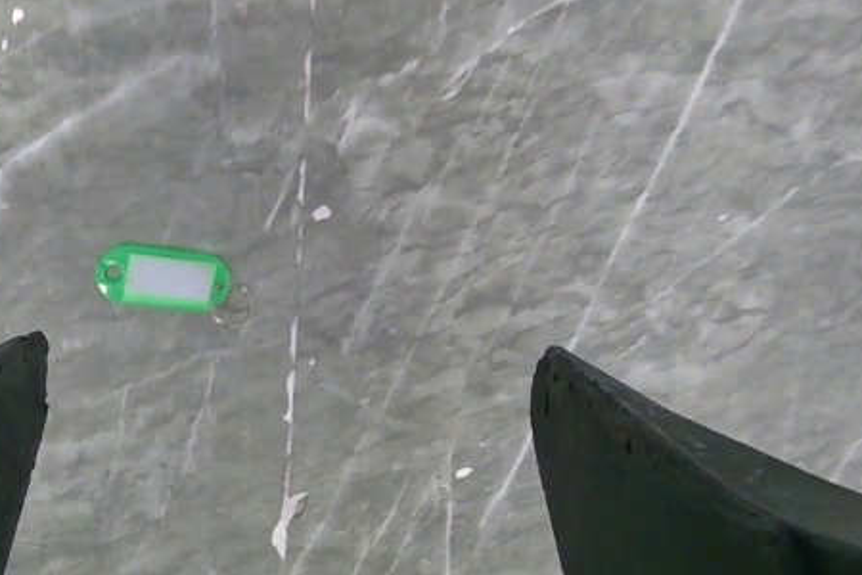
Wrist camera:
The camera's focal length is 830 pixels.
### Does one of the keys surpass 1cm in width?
Yes

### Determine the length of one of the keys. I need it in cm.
5.0

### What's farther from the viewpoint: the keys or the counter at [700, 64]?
counter

